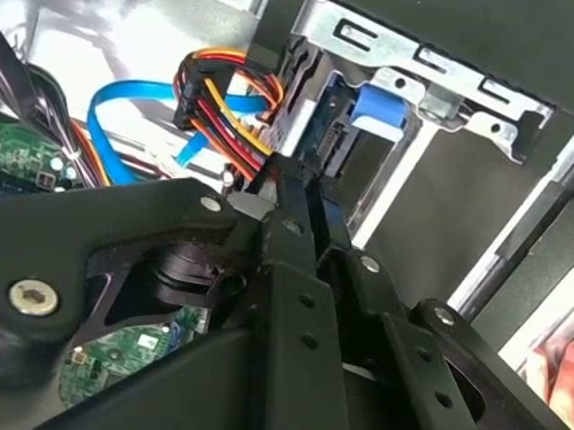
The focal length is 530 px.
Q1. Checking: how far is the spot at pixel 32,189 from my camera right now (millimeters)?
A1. Roughly 328 mm

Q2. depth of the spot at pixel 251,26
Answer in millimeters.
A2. Roughly 309 mm

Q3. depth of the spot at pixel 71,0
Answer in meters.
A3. Roughly 0.296 m

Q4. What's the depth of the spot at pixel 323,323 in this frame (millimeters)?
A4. Roughly 88 mm

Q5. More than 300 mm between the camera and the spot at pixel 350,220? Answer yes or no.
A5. No

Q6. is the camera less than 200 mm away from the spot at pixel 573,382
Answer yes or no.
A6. No

